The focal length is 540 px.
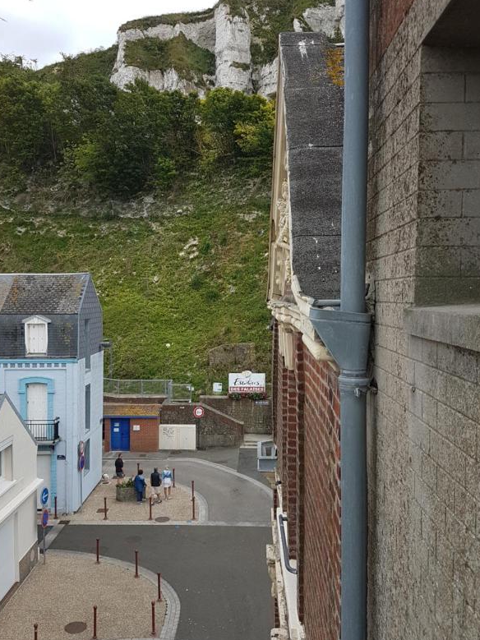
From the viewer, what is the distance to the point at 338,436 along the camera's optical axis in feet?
9.90

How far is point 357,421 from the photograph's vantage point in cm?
264

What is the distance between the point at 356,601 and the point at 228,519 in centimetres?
1745

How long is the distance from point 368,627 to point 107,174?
5004cm

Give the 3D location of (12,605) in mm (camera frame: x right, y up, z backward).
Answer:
(-5677, -7125, -13223)

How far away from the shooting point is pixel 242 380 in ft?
97.7

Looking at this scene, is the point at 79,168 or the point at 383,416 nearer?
the point at 383,416

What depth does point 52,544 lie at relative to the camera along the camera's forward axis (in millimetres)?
17021

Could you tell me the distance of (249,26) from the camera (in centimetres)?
7408

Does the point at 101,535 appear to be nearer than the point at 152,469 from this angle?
Yes

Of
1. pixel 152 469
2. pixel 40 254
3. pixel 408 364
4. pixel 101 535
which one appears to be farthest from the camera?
pixel 40 254

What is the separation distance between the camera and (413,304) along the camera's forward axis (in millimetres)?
2074

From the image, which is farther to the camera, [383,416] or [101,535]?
[101,535]

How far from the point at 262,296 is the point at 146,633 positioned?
26.4 metres

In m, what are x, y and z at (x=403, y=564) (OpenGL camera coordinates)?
(0.65, -0.98, -2.16)

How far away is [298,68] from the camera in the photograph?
4.50 m

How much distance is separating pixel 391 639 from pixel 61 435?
1867 centimetres

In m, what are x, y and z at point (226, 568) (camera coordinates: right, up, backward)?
(-0.39, -7.17, -15.43)

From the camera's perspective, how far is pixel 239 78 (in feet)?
233

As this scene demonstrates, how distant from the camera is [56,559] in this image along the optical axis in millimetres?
15891

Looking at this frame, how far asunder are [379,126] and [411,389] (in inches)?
50.7

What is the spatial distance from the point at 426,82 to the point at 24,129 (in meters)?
60.1

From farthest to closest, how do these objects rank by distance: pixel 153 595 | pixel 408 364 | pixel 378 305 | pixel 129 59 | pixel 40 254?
pixel 129 59, pixel 40 254, pixel 153 595, pixel 378 305, pixel 408 364
